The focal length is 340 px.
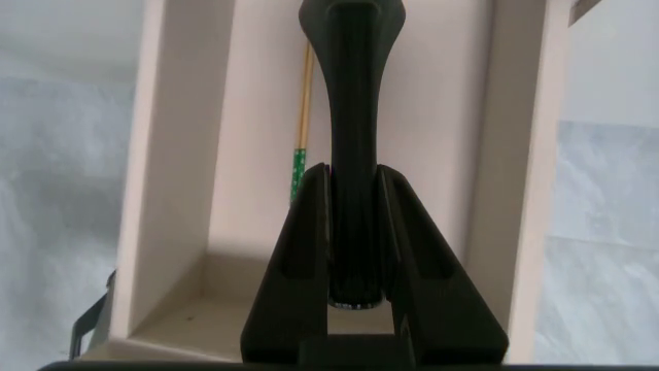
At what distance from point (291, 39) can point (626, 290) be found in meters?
0.780

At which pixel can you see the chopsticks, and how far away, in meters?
(302, 124), 0.441 meters

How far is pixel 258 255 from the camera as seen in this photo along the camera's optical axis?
1.467ft

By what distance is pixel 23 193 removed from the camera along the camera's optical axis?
91.6 cm

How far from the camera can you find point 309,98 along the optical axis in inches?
17.27

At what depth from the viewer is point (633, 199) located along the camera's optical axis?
63.6 centimetres

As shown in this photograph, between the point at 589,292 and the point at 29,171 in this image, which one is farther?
the point at 29,171

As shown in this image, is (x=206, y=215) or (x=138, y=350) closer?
(x=138, y=350)

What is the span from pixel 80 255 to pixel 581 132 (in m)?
1.205

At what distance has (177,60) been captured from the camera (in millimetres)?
339

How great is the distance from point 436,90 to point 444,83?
0.012 meters

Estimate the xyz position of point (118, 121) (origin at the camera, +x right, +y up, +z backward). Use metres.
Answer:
(-0.561, 0.169, -0.896)

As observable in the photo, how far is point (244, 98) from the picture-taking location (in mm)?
449

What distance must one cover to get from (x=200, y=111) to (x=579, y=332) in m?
0.808

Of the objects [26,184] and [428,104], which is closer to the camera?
[428,104]

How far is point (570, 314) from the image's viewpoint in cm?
65.9

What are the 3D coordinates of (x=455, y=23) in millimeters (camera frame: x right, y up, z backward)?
(155, 193, -398)

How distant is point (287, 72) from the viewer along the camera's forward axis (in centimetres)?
44.2
